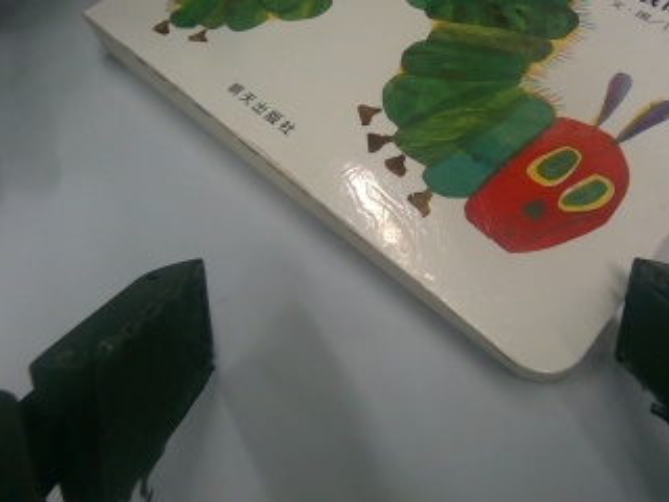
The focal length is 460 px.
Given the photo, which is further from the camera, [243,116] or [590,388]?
[243,116]

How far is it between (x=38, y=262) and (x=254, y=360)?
6.9cm

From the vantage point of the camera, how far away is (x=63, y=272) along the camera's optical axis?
0.13 metres

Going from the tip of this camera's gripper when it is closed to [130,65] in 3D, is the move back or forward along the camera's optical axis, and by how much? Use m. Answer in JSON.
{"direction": "forward", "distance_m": 0.040}

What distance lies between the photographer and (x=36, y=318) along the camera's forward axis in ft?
0.40

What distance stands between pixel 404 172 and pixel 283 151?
0.03 metres

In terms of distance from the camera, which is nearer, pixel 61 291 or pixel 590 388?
pixel 590 388

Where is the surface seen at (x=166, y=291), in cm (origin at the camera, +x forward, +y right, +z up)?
(7.5, -2.7, -0.7)

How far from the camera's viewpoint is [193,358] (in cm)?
8.1

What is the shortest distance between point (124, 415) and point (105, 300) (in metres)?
0.06

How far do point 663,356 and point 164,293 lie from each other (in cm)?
8.2

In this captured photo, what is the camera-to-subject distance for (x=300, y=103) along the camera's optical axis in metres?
0.11

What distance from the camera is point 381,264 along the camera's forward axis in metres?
0.10

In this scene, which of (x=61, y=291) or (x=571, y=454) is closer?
(x=571, y=454)

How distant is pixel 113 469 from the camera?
64mm

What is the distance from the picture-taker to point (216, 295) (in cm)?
11.1

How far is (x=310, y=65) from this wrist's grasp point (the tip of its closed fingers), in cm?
6.1

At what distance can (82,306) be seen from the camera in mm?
118

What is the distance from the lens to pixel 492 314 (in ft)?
0.27

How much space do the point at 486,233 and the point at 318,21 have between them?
0.269 ft

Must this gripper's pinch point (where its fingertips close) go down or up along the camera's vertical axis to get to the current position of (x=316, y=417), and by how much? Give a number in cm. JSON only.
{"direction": "down", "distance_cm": 2.9}

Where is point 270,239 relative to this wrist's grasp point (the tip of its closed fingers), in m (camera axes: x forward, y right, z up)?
(0.008, -0.035, 0.009)

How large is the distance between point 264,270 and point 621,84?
10.0cm

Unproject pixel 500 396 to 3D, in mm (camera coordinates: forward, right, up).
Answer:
(93, 35, -31)

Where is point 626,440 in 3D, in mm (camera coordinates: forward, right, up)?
(79, 54, -35)
